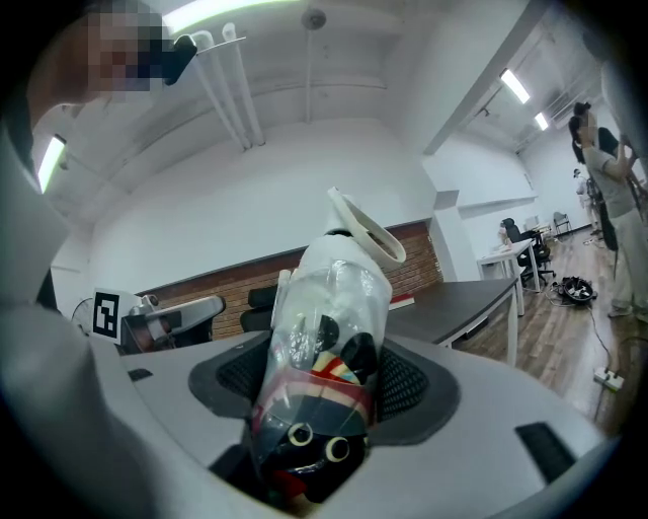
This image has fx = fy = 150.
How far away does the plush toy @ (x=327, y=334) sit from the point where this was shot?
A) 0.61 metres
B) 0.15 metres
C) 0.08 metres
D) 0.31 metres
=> C
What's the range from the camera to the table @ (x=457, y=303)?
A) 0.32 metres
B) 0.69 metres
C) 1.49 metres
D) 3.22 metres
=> B
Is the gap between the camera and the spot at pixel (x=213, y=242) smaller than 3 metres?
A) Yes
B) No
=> A
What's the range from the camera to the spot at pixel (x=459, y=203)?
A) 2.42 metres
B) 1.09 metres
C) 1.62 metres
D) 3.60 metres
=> C
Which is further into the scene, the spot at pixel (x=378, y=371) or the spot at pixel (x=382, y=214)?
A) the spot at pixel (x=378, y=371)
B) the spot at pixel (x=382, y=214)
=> B
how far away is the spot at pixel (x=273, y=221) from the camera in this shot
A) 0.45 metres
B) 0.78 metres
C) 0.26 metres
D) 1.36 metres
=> D
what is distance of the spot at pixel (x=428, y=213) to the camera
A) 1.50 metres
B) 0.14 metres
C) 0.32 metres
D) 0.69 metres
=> A
